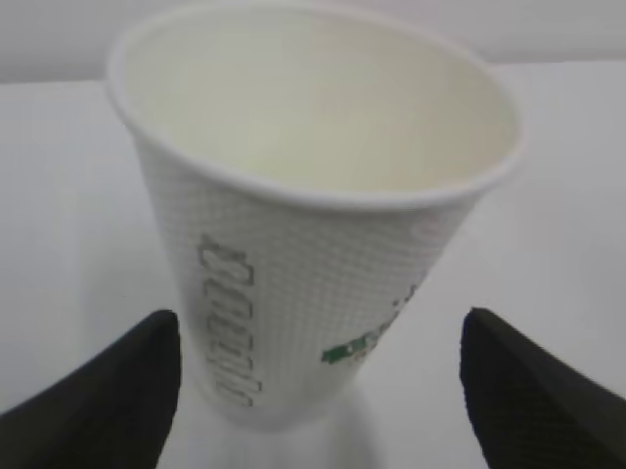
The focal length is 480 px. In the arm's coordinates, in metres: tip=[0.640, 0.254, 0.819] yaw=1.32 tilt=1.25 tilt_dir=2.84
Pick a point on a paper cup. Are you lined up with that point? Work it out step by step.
Paper cup: at (296, 276)
Where the gripper would land if it went straight down: (324, 360)
Offset right in the image ≈ -0.012 m
Offset up in the image ≈ -0.006 m (measured in the arm's xy plane; from this camera angle, the point appears above the landing spot)
Image right, in the arm's axes = (cos(yaw), sin(yaw)) = (cos(1.32), sin(1.32)) = (0.248, 0.969)
Image up, in the arm's axes = (-sin(yaw), cos(yaw)) = (-0.969, 0.248)
Move = offset right × image right + offset up × image up = -0.012 × (0.248, 0.969) + (-0.006) × (-0.969, 0.248) = (0.003, -0.013) m
Target = tip + move = (0.640, 0.254) + (0.003, -0.013) = (0.643, 0.241) m
Distance to move = √(0.003² + (-0.013)²) = 0.013 m
Lined up (within 0.02 m)? 0.013 < 0.02, so yes
